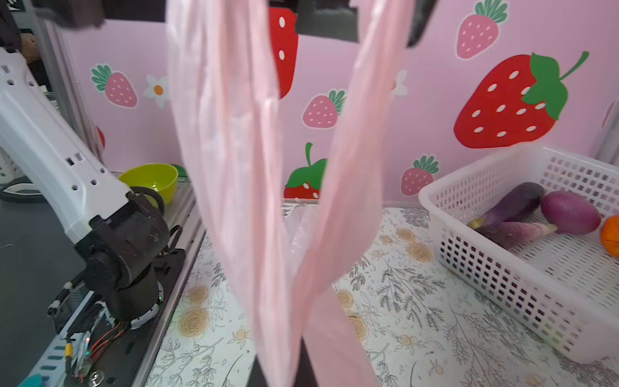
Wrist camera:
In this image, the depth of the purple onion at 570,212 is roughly 55 centimetres.
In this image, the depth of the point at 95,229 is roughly 30 centimetres.
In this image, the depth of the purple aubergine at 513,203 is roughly 57 centimetres.
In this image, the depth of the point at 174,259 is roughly 48 centimetres.
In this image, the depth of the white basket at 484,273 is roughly 44 centimetres.
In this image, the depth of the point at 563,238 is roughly 56 centimetres.
